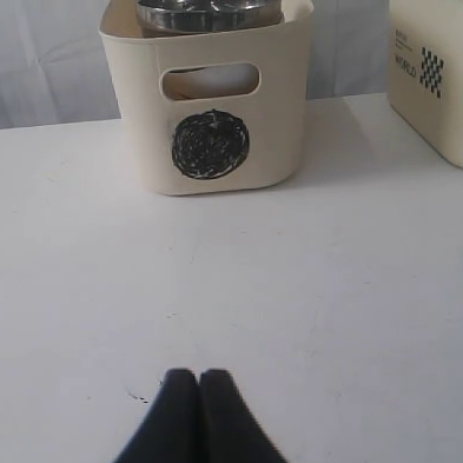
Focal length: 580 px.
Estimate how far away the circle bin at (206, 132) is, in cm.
48.1
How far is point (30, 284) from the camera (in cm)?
44.0
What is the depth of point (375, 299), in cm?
38.7
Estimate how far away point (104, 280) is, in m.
0.434
